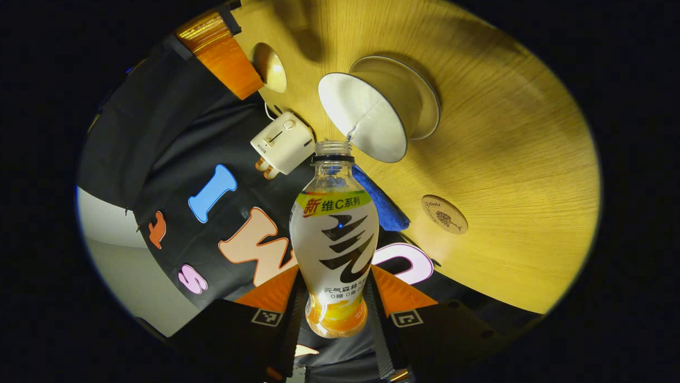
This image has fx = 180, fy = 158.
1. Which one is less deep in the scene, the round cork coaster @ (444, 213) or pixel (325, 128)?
round cork coaster @ (444, 213)
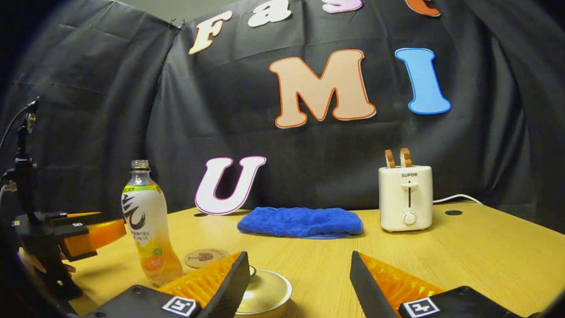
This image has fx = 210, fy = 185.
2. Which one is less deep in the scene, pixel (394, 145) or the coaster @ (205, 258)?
coaster @ (205, 258)
